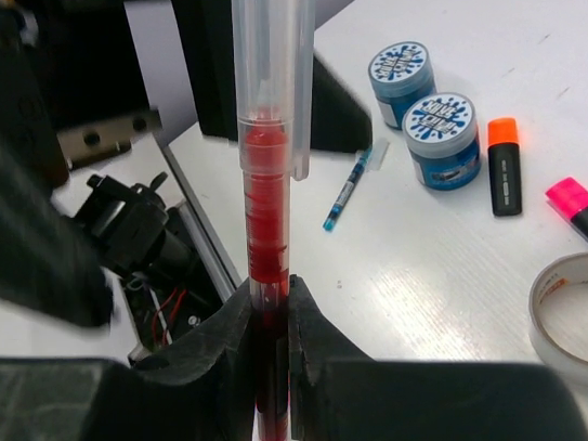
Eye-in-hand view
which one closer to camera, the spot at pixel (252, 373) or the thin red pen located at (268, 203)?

the thin red pen located at (268, 203)

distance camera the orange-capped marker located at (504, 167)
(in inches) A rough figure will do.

15 inches

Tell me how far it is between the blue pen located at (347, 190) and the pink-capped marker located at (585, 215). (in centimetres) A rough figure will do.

22 centimetres

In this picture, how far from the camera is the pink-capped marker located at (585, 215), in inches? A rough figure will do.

13 inches

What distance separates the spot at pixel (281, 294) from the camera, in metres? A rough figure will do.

0.10 metres

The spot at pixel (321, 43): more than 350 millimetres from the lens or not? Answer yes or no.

yes

